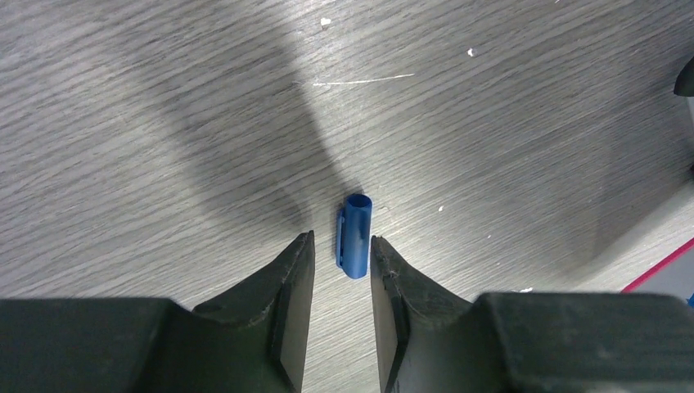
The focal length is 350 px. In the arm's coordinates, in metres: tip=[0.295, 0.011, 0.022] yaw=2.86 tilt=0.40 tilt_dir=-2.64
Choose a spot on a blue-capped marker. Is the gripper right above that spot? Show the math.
Blue-capped marker: at (355, 213)
Going straight down, the gripper lands at: (336, 230)
Error right in the image ≈ 0.007 m
Error up in the image ≈ 0.010 m
Image right, in the arm's axes = (cos(yaw), sin(yaw)) = (cos(2.86), sin(2.86)) = (-0.961, 0.278)
Image up, in the arm's axes = (-sin(yaw), cos(yaw)) = (-0.278, -0.961)
Move = error right × image right + error up × image up = 0.007 × (-0.961, 0.278) + 0.010 × (-0.278, -0.961) = (-0.010, -0.008) m
New position = tip + move = (0.295, 0.011) + (-0.010, -0.008) = (0.285, 0.003) m
Length of the move = √((-0.010)² + (-0.008)²) = 0.013 m
Lined up (within 0.02 m)? 0.013 < 0.02, so yes
